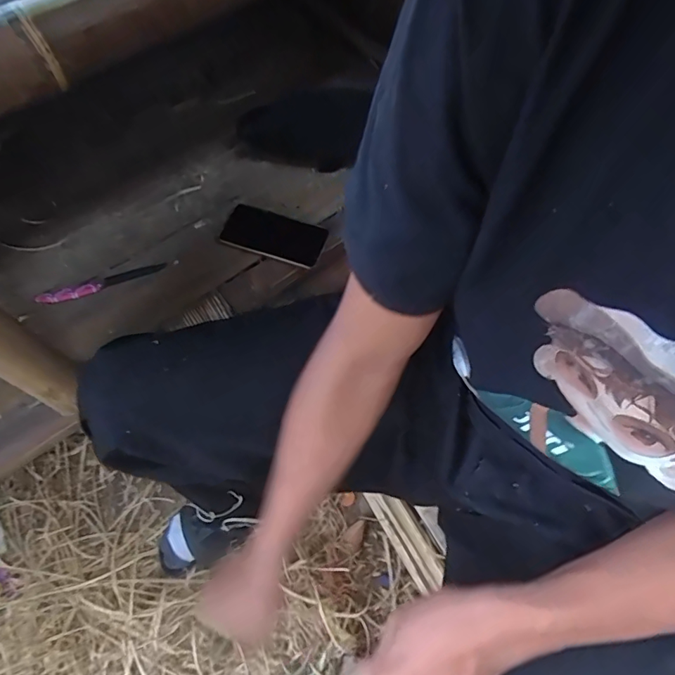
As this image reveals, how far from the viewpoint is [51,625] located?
2.313 ft

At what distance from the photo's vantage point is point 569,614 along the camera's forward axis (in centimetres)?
30.0

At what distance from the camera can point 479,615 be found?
320 mm

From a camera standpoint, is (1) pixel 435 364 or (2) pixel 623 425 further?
(1) pixel 435 364

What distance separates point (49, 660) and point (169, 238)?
26.15 inches

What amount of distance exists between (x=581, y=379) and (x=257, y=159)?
0.68 metres

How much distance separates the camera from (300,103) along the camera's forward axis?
78.7cm

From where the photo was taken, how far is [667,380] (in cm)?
21.8

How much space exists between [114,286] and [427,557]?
578mm

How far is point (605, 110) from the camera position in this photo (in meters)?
0.17

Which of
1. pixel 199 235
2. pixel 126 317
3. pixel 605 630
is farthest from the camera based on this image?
pixel 199 235

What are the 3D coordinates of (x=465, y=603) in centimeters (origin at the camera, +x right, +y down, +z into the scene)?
(9.0, 18.9, 32.8)

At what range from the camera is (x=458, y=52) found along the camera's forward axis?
182mm

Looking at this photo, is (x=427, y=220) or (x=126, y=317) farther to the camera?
(x=126, y=317)

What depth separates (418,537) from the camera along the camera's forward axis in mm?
523

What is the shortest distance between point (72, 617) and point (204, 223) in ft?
2.13

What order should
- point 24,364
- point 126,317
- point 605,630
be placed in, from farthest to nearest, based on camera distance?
point 126,317 > point 24,364 > point 605,630

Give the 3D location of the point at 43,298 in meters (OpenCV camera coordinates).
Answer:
(-0.442, -0.059, 0.695)

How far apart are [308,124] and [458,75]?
0.68 m

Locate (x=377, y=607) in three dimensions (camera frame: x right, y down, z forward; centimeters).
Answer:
(6.4, 42.7, 73.1)

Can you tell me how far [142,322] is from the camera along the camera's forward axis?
67.7 centimetres

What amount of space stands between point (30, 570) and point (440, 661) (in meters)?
0.73

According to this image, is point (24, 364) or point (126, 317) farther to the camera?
point (126, 317)
